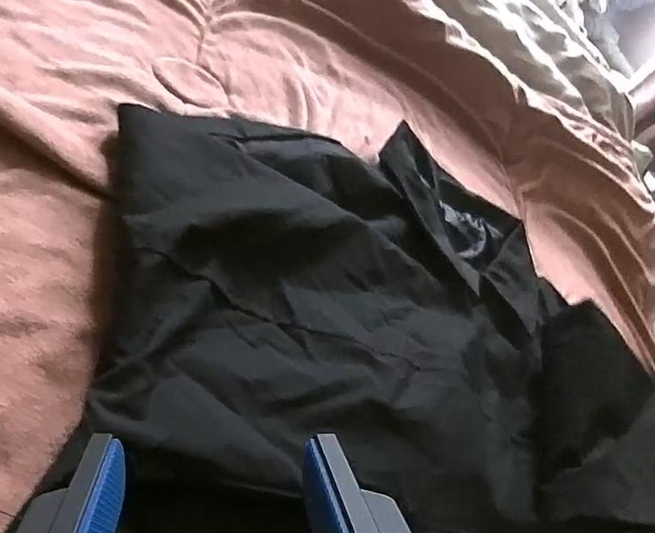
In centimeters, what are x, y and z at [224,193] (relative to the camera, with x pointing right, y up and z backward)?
(-4.7, 3.4, -24.3)

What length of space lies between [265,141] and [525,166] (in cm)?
46.2

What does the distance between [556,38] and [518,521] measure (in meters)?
0.956

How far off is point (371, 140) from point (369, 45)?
17.5cm

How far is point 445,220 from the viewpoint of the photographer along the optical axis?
0.423 meters

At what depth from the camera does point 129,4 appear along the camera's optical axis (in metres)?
0.349

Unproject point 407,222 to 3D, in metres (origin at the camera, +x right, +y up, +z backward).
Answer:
(0.053, 0.029, -0.355)

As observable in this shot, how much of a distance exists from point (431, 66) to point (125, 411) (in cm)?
54.7

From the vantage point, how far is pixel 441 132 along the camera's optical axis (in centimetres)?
56.1

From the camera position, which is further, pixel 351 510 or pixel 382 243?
pixel 382 243

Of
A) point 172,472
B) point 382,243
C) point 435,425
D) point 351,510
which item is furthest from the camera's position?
point 382,243

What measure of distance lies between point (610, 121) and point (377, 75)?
0.646 meters

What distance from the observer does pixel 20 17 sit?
0.270 metres

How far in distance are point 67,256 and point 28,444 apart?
0.083 metres

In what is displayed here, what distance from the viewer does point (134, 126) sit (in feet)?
0.810

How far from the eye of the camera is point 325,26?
514 millimetres

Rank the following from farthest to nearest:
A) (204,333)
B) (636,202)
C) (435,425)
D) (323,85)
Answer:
(636,202) > (323,85) > (435,425) > (204,333)

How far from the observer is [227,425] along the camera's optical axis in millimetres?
180

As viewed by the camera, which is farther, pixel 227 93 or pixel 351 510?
pixel 227 93

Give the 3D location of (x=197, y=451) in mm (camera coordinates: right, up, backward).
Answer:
(-41, -61, -166)

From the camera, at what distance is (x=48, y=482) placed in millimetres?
144

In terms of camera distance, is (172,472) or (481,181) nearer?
(172,472)

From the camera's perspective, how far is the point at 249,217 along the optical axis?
0.245 metres
